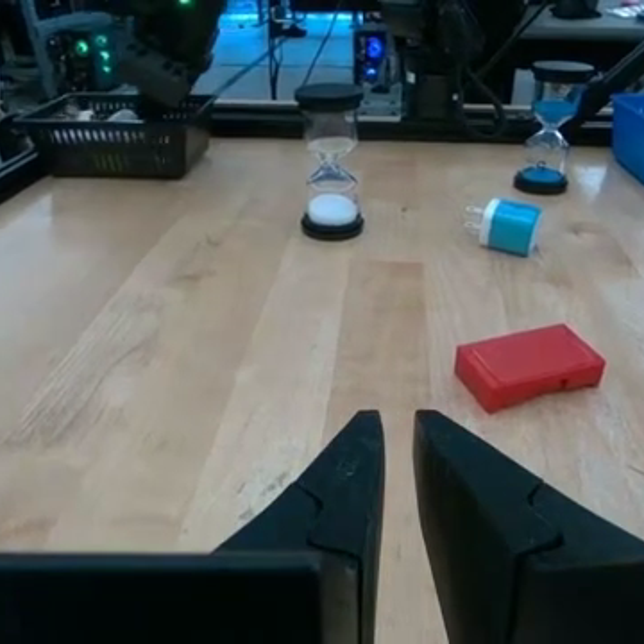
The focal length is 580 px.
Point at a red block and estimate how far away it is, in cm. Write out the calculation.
Pixel: (523, 365)
Endpoints: (463, 382), (593, 350)
Size in pixels = √((593 − 463)² + (382 − 350)²) = 134 px
Physical size ≈ 6.4 cm
Depth = focal length × physical size ÷ size in pixels = 580 × 6.4 ÷ 134 = 27.7 cm
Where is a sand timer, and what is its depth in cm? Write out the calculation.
Pixel: (328, 99)
Endpoints: (329, 84), (329, 238)
Size in pixels = 238 − 84 = 154 px
Physical size ≈ 10.2 cm
Depth = focal length × physical size ÷ size in pixels = 580 × 10.2 ÷ 154 = 38.4 cm
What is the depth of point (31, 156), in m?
0.52
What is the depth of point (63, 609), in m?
0.04
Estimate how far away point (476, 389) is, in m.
0.27
